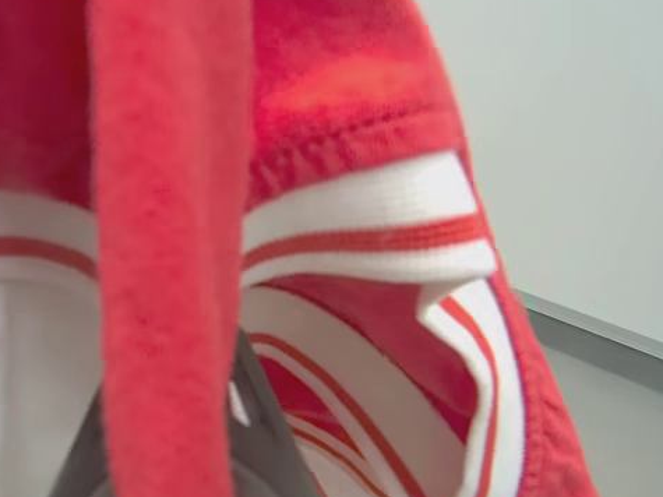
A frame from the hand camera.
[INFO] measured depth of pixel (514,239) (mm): 829
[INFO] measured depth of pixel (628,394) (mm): 852
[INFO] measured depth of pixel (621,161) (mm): 733
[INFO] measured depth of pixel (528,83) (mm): 749
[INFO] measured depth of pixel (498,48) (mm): 749
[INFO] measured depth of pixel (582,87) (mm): 723
